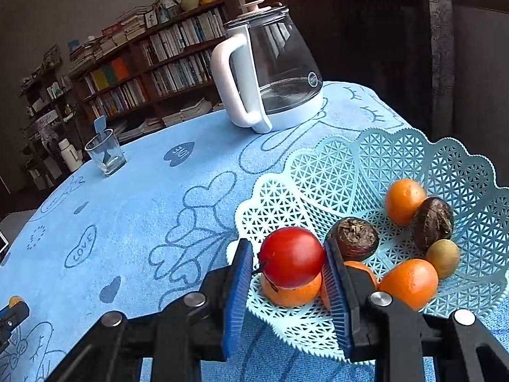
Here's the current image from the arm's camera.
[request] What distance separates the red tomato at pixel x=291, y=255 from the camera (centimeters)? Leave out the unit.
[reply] 11.0
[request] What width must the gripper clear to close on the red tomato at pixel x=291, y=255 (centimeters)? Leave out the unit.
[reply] 2.7
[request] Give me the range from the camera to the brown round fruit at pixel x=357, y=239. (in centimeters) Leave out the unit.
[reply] 20.8
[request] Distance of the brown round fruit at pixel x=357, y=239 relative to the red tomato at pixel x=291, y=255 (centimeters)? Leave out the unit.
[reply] 11.3
